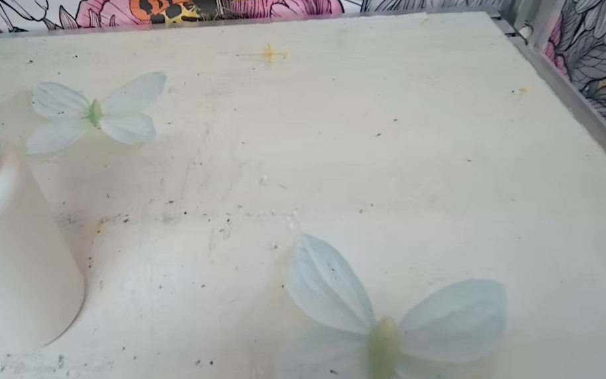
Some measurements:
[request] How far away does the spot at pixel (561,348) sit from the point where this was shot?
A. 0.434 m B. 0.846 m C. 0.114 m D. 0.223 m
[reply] D. 0.223 m
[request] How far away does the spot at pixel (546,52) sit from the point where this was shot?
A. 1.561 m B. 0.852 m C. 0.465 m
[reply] C. 0.465 m
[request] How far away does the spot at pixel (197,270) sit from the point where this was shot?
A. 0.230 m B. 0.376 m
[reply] A. 0.230 m
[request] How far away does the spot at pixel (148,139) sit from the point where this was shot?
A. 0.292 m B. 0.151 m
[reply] A. 0.292 m
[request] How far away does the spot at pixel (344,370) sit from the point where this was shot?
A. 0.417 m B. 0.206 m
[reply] B. 0.206 m
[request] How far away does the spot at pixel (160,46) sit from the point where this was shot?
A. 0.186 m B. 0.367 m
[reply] B. 0.367 m
